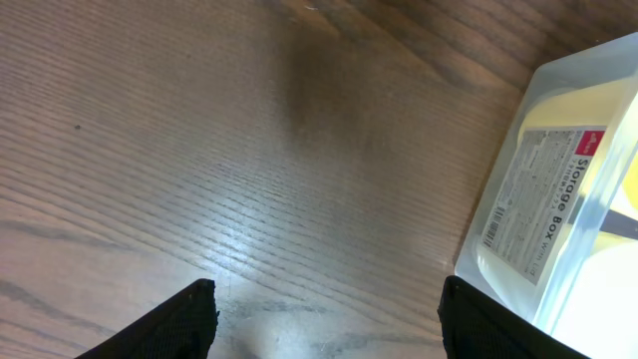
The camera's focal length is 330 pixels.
> Across and up/down, how far is the container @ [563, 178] from where the TCP is pointing? Roughly is fine.
Right 12 cm, then up 1 cm.
> How far does the hand have to reach forward to get level with the container? Roughly is fine.
7 cm.
